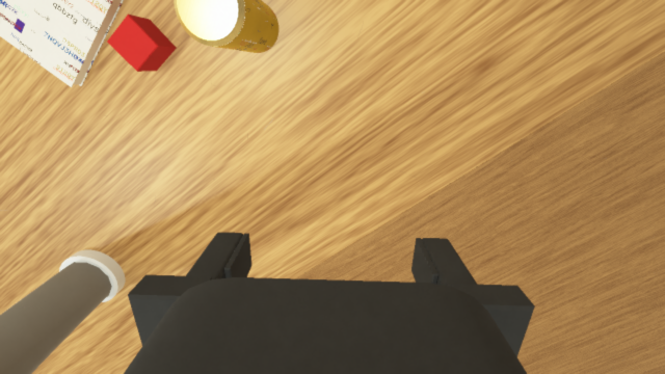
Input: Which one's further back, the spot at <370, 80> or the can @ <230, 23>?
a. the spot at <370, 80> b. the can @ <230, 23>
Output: a
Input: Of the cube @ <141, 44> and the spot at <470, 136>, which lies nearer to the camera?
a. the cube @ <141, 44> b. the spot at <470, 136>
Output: a
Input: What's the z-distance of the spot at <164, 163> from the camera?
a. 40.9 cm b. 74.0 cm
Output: a
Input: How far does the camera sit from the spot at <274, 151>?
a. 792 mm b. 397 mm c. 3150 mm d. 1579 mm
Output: b
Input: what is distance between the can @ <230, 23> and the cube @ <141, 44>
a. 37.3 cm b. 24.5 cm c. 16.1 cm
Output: c
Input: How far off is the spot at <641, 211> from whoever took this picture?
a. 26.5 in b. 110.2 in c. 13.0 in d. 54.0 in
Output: d
